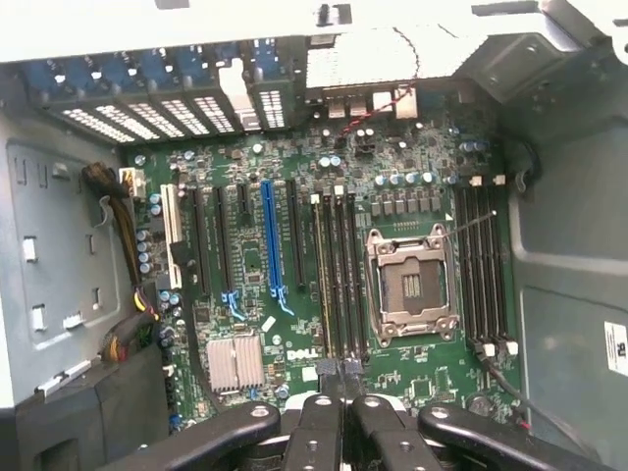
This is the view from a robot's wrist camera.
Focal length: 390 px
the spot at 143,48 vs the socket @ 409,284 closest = spot at 143,48
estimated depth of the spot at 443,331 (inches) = 13.3
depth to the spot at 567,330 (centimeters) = 28.1
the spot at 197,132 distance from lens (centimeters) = 31.5
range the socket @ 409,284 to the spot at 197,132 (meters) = 0.220
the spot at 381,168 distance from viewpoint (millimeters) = 337
